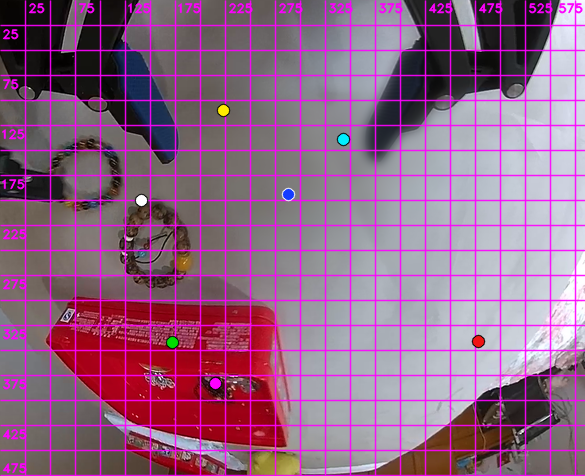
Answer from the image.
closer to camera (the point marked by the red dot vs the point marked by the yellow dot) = point marked by the yellow dot
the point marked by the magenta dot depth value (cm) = 29.8
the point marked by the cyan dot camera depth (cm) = 15.2
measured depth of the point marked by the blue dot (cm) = 17.3
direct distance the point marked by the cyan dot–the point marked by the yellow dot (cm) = 7.2
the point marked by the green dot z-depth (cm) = 19.8
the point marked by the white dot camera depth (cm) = 17.6
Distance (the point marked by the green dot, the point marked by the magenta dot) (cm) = 13.9
